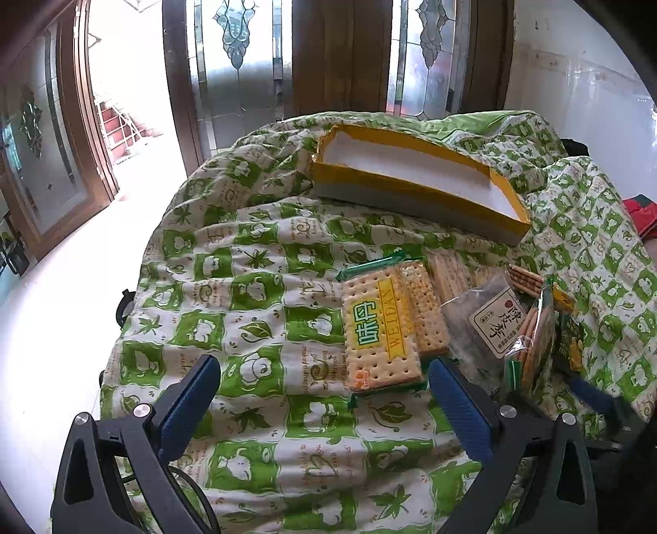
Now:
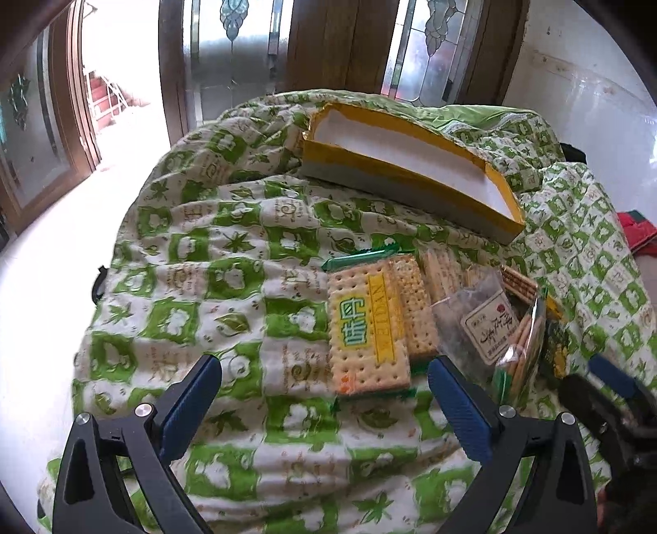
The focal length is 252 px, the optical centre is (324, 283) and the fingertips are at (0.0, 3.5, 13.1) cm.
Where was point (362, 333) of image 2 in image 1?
[374, 333]
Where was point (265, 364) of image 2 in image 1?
[286, 365]
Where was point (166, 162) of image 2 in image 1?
[187, 189]
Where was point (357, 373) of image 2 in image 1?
[371, 369]
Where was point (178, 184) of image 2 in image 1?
[200, 209]
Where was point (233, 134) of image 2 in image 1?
[248, 161]
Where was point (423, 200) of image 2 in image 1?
[430, 210]
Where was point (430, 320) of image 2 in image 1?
[440, 319]
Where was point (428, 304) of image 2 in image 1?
[437, 305]
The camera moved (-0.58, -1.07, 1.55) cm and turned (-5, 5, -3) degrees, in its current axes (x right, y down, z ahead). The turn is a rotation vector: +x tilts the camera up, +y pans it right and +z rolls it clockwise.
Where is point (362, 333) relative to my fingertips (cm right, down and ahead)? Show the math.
In image 1: (374, 333)
Lens distortion: small
Without the rotation = (374, 333) rotated by (5, -5, 3) degrees = (349, 312)
Disparity in y = 312 - 333 = -21 px
Pixels from centre = 312 - 283 = 29 px
Depth = (focal length * move down - pixels from centre * move ahead) / disparity = (252 * (-1.07) - 29 * 1.55) / (-21) = (-269.64 - 44.95) / (-21) = -314.59 / (-21) = 15.0 cm
Right of the camera = (x - centre x) * depth / focal length = (362 - 324) * 15.0 / 252 = 2.3 cm
Down from the camera = (y - centre y) * depth / focal length = (333 - 283) * 15.0 / 252 = 3.0 cm
From the fingertips = (right, down, depth) - fingertips = (2.3, 3.0, 15.0) - (0.0, 3.5, 13.1) = (2.3, -0.5, 1.9) cm
If I closed now, would that point be between the fingertips? no
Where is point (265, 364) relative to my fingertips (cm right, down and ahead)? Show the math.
In image 1: (286, 365)
Lens distortion: small
Without the rotation = (286, 365) rotated by (5, -5, 3) degrees = (261, 340)
Disparity in y = 340 - 364 = -24 px
Pixels from centre = 340 - 283 = 57 px
Depth = (focal length * move down - pixels from centre * move ahead) / disparity = (252 * (-1.07) - 57 * 1.55) / (-24) = (-269.64 - 88.35) / (-24) = -357.99 / (-24) = 14.9 cm
Right of the camera ~ -3.7 cm
Down from the camera ~ 5.0 cm
From the fingertips = (right, down, depth) - fingertips = (-3.7, 5.0, 14.9) - (0.0, 3.5, 13.1) = (-3.7, 1.5, 1.8) cm
If I closed now, would that point be between the fingertips? no
